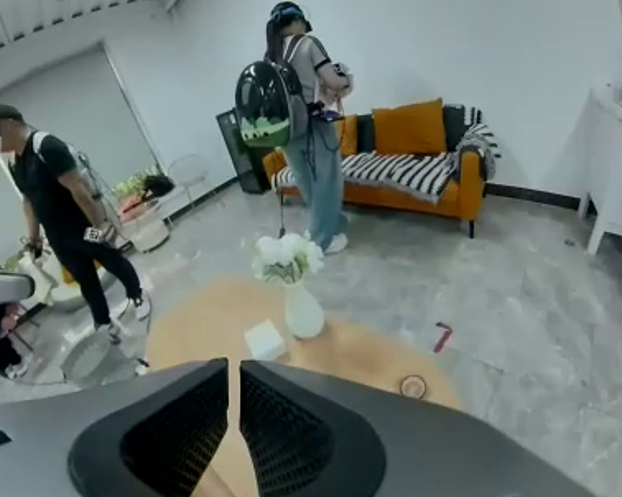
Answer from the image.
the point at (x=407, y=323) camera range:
3.9 feet
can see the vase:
Yes
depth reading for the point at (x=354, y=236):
6.0 feet
